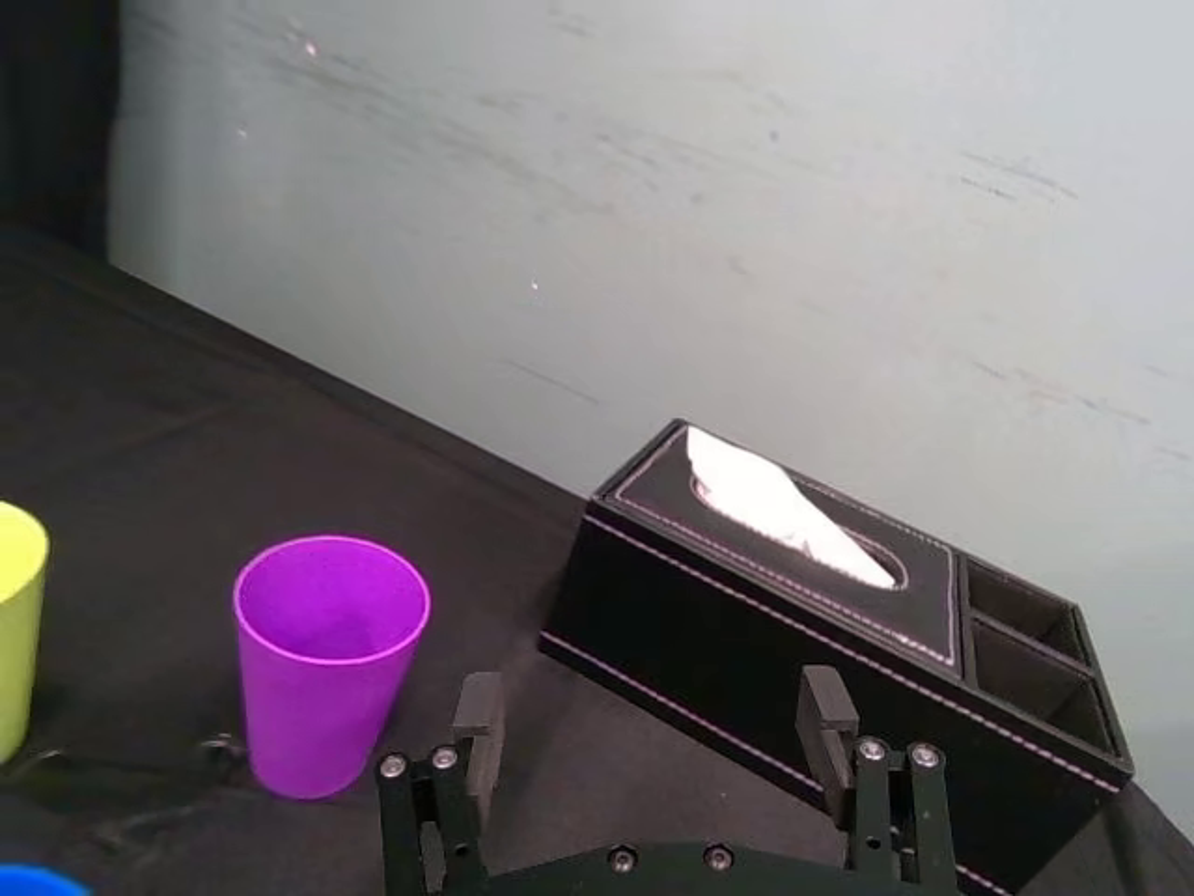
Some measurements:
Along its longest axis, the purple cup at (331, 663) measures 0.093 metres.
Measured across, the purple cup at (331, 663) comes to 0.055 metres.
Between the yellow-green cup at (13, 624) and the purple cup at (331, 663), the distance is 0.095 metres.
